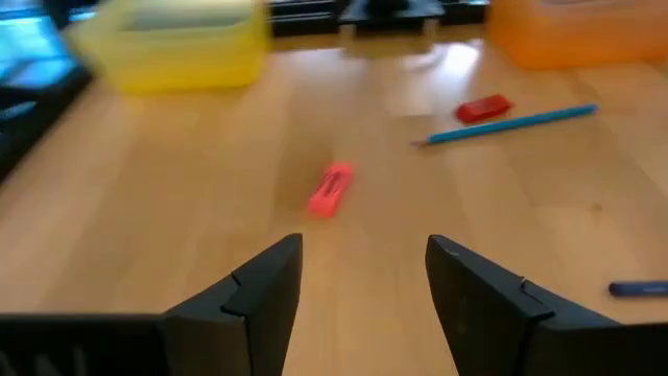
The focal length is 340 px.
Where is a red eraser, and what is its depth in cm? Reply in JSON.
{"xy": [484, 108], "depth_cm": 30.5}
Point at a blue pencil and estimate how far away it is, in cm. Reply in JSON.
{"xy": [510, 123], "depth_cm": 29.3}
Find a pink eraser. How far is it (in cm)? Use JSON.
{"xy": [332, 188], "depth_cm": 25.8}
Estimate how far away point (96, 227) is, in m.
0.253
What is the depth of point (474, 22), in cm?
43.6
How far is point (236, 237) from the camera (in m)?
0.238
